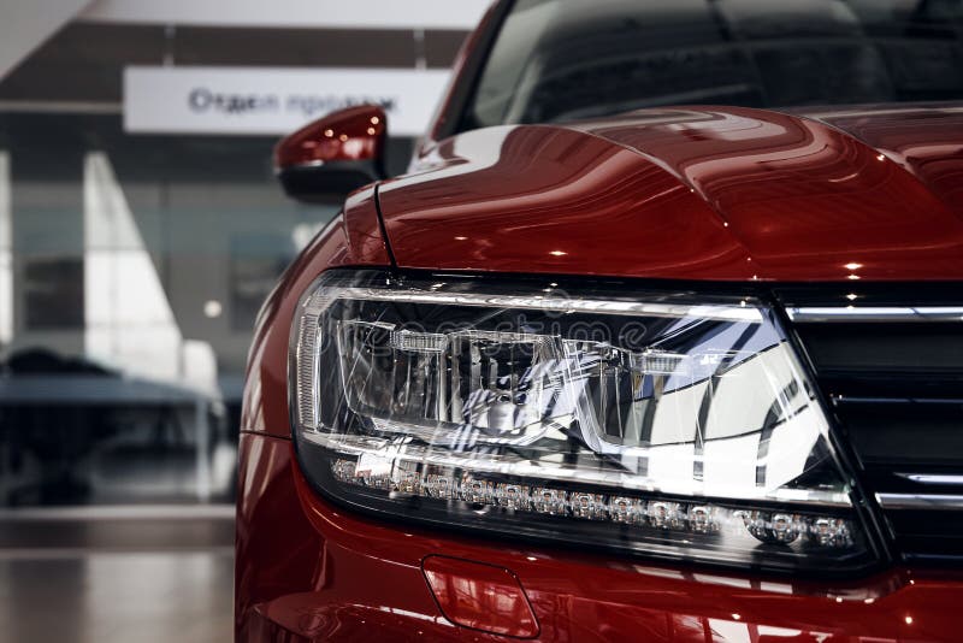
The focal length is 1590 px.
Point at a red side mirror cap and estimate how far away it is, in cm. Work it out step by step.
Position in the image: (332, 154)
Opposite edges: (281, 182), (385, 127)
Size in pixels = √((385 - 281)² + (182 - 127)²) = 118 px
True size ≈ 18.2 cm
Distance = focal length × true size / size in pixels = 1590 × 18.2 / 118 = 245.2 cm
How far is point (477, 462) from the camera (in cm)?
156.2
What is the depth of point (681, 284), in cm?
153.5
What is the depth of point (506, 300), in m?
1.571
